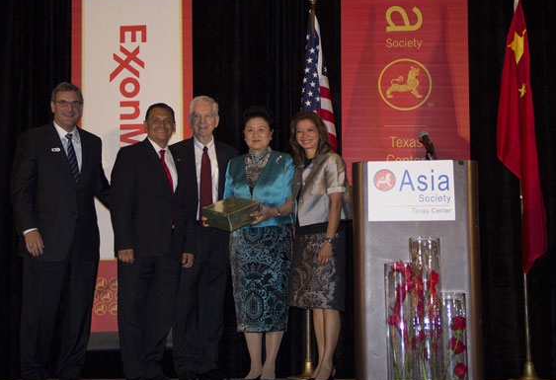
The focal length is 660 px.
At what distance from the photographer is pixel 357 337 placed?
3.30 meters

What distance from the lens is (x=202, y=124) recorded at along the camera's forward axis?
4.39m

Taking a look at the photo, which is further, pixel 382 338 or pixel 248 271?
pixel 248 271

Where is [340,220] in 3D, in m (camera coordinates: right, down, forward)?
(0.38, 0.19, 4.04)

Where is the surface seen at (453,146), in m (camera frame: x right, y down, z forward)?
(1.28, -0.32, 4.84)

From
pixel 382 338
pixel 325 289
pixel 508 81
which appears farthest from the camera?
pixel 508 81

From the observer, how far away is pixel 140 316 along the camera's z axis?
13.4 feet

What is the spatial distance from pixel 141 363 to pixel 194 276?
0.62m

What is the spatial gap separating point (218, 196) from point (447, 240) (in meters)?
1.66

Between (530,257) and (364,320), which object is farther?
(530,257)

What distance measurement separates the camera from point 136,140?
16.7 ft

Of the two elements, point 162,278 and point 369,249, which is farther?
point 162,278

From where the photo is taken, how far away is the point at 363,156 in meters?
4.93

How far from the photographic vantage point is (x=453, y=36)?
494 centimetres

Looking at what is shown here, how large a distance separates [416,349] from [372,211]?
28.0 inches

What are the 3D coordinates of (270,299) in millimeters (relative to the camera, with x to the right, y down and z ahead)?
(-49, 683, 4134)

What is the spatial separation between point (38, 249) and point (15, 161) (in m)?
0.61

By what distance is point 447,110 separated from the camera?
4.89 m

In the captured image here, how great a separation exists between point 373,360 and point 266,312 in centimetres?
104

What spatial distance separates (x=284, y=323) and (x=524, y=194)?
186 centimetres

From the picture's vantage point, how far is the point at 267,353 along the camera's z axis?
4.13 meters

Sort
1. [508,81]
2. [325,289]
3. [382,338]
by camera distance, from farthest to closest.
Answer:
[508,81] > [325,289] > [382,338]

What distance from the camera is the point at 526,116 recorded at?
4601mm
